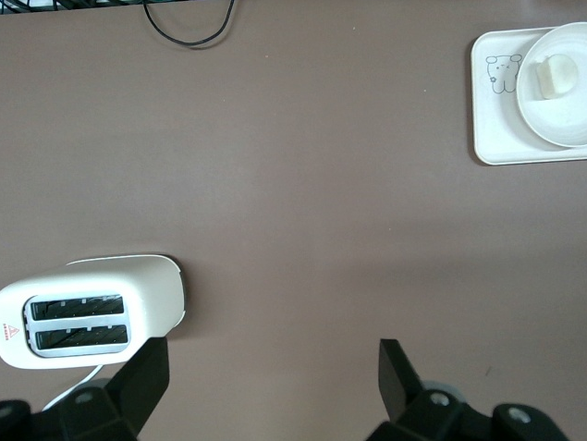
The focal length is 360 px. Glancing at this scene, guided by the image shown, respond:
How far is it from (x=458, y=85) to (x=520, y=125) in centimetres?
12.8

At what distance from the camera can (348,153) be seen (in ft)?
2.040

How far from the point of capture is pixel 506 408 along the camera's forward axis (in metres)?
0.099

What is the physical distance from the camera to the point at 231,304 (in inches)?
25.26

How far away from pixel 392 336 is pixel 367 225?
0.680 ft

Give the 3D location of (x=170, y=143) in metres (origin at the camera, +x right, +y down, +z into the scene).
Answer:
(-0.215, -0.134, 0.627)

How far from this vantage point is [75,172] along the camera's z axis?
0.634 metres

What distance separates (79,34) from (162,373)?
68.6 cm

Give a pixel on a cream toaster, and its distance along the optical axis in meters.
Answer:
[90,310], 0.502 meters

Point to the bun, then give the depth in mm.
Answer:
[555,74], 595 mm

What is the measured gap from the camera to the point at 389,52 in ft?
2.004

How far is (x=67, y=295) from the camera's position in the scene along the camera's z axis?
48.3 cm

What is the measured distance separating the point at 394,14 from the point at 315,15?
0.134 m

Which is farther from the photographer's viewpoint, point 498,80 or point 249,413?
point 249,413

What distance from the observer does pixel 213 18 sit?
0.613m

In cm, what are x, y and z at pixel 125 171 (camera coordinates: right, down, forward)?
(-29.6, -8.6, 63.2)

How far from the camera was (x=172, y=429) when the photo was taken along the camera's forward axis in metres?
0.658
